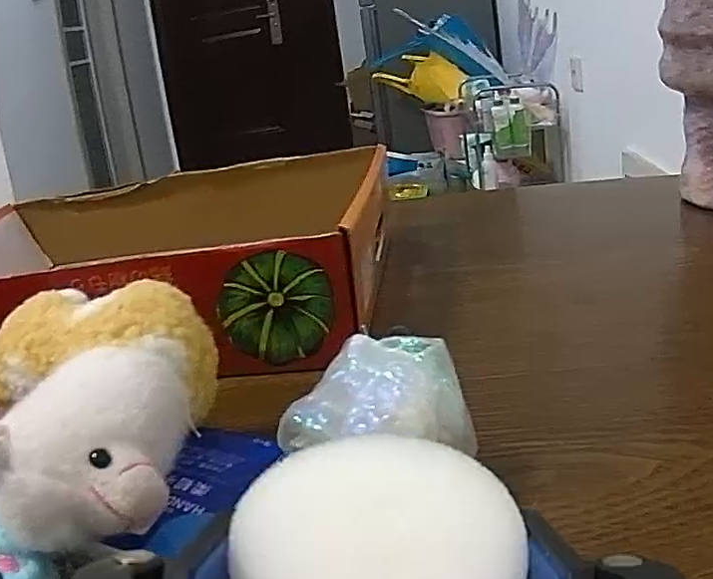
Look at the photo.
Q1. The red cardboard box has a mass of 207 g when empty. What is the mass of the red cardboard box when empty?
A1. 207 g

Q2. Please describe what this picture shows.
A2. A wooden table holds an open red cardboard box, a plush toy, an iridescent translucent object and a rounded white object near the gripper, with a dark door and a storage cart in the background.

Q3. How far from the camera would you say the spot at pixel column 202, row 31 is?
A3. 451cm

Q4. The spot at pixel column 688, row 179 — depth?
A4. 56cm

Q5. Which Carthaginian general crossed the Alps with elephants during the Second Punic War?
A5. Hannibal

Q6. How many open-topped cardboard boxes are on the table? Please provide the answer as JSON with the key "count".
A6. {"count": 1}

Q7. Is the spot at pixel column 491, row 392 nearer the camera than the spot at pixel column 257, row 83, or is it the reverse?
A7. The spot at pixel column 491, row 392

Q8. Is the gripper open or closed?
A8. Partly open, around a white object

Q9. How do the spot at pixel column 223, row 310 and the white foam puck at pixel column 375, row 578 compare, which is closer to the camera?
A9. The white foam puck at pixel column 375, row 578

